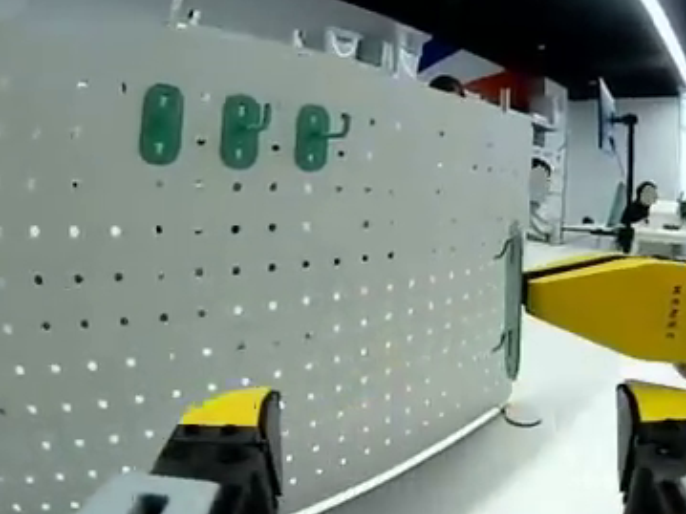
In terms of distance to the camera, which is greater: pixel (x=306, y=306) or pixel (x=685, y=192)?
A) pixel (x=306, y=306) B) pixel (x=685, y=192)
B
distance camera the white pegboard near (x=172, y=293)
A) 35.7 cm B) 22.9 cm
B
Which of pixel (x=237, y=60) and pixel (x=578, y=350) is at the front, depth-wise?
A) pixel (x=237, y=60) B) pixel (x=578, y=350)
A
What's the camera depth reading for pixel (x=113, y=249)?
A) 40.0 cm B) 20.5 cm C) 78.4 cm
B
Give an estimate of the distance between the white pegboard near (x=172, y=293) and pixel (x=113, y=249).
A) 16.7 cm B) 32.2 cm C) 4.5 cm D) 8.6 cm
C
